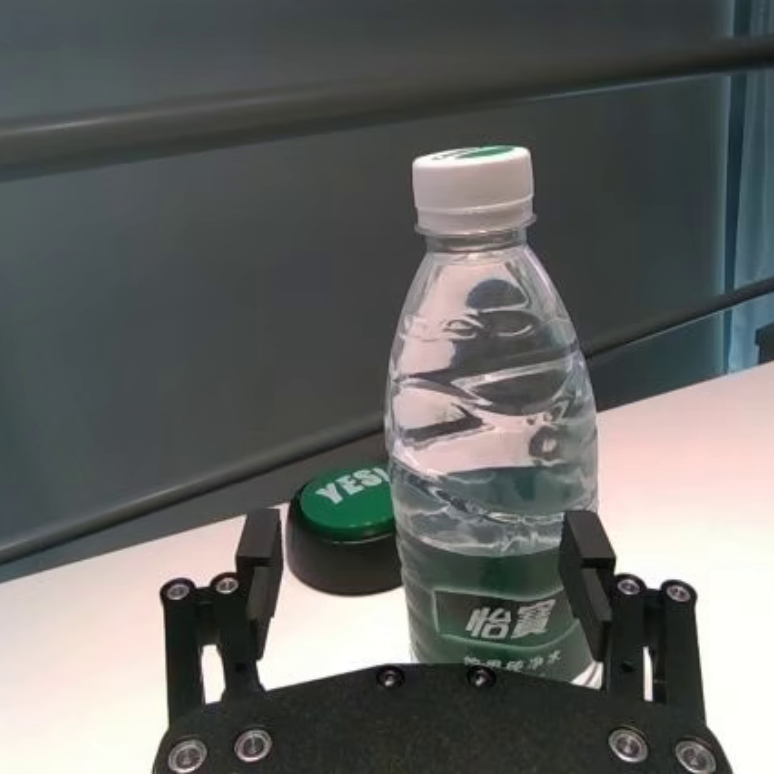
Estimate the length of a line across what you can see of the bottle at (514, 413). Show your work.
Actual span ≈ 6.2 cm
Edges: (386, 413), (595, 413)
Apparent span = 595 - 386 = 209 px
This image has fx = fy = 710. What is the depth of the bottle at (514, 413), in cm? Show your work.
Depth = focal length * actual span / apparent span = 710 * 6.2 / 209 = 21.1 cm
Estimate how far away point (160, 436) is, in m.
0.93
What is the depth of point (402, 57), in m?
0.93
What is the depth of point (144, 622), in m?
0.36
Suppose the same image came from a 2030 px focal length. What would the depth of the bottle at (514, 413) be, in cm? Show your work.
Depth = focal length * actual span / apparent span = 2030 * 6.2 / 209 = 60.2 cm
